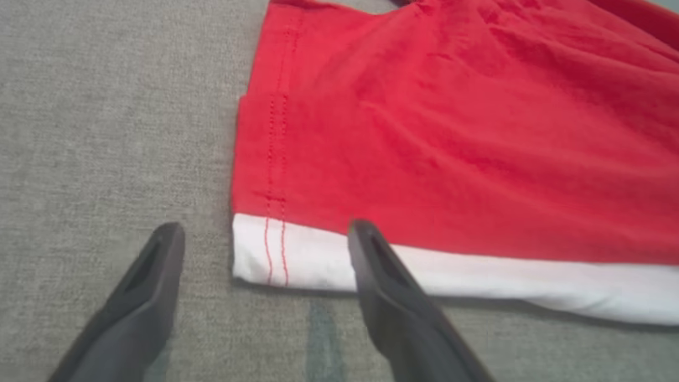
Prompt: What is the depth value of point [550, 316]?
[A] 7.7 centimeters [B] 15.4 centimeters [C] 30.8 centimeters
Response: B

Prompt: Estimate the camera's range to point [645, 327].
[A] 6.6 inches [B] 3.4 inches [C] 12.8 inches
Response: A

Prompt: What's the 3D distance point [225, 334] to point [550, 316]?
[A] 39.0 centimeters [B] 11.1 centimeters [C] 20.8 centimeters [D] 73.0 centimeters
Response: B

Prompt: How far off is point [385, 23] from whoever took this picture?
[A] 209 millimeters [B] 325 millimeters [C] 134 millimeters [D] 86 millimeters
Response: A

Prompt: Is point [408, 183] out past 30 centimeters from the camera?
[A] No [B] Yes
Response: A

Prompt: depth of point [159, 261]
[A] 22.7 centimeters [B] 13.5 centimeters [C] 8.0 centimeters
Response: C

